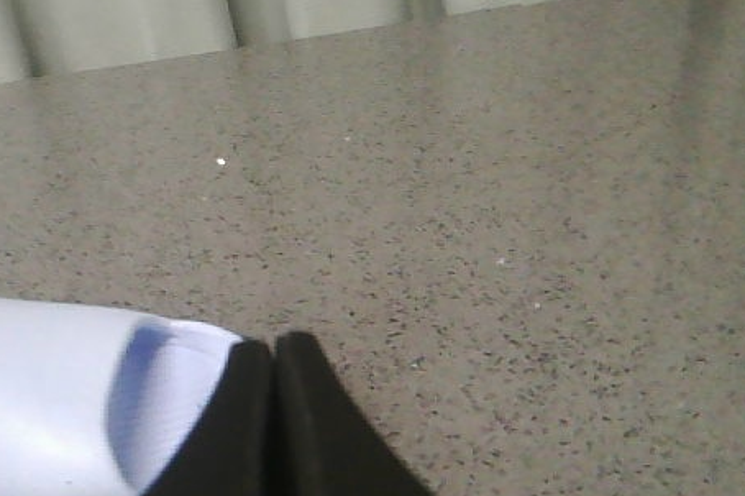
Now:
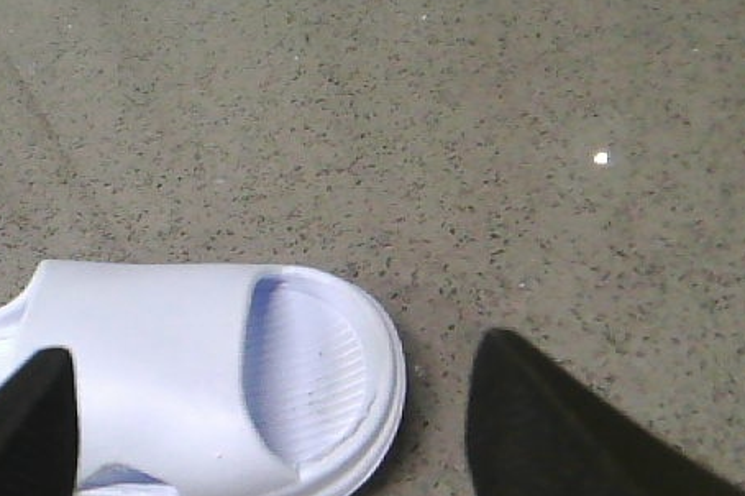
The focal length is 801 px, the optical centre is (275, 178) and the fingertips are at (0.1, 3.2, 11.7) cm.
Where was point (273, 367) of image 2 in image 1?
[147, 420]
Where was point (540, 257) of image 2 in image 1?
[436, 340]
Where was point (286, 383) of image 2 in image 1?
[159, 435]
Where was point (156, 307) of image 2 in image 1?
[28, 333]
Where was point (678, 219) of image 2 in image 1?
[571, 315]
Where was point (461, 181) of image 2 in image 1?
[366, 271]
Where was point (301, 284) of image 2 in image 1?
[189, 339]
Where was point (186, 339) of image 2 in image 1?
[53, 364]
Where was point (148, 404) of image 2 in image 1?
out of view
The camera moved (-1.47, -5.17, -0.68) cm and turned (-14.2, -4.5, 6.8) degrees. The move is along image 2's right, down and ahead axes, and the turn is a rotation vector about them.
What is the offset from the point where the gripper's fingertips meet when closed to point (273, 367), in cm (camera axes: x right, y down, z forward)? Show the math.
Match in image 1: (147, 420)
Lens distortion: small
Without the rotation = (147, 420) rotated by (14.2, 4.5, -6.8) degrees = (232, 223)
Disparity in y = 223 − 367 = -144 px
Pixels from centre = 223 − 178 = 45 px
Depth = (focal length × move down − pixels from centre × move ahead) / disparity = (801 × (-5.17) − 45 × (-0.68)) / (-144) = (-4141.17 − (-30.6)) / (-144) = -4110.57 / (-144) = 28.5 cm
Right of the camera = (x − centre x) × depth / focal length = (273 − 275) × 28.5 / 801 = -0.1 cm
Down from the camera = (y − centre y) × depth / focal length = (367 − 178) × 28.5 / 801 = 6.7 cm
Offset = (right, down, depth) − fingertips = (-0.1, 6.7, 28.5) − (0.1, 3.2, 11.7) = (-0.2, 3.5, 16.8) cm
Would closing now pinch that exact spot? no
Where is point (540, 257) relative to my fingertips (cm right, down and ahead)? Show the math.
Match in image 1: (436, 340)
Lens distortion: small
Without the rotation = (436, 340) rotated by (14.2, 4.5, -6.8) degrees = (506, 117)
Disparity in y = 117 − 257 = -140 px
Pixels from centre = 117 − 178 = -61 px
Depth = (focal length × move down − pixels from centre × move ahead) / disparity = (801 × (-5.17) − (-61) × (-0.68)) / (-140) = (-4141.17 − 41.48) / (-140) = -4182.65 / (-140) = 29.9 cm
Right of the camera = (x − centre x) × depth / focal length = (540 − 275) × 29.9 / 801 = 9.9 cm
Down from the camera = (y − centre y) × depth / focal length = (257 − 178) × 29.9 / 801 = 2.9 cm
Offset = (right, down, depth) − fingertips = (9.9, 2.9, 29.9) − (0.1, 3.2, 11.7) = (9.8, -0.3, 18.2) cm
Would closing now pinch that exact spot? no
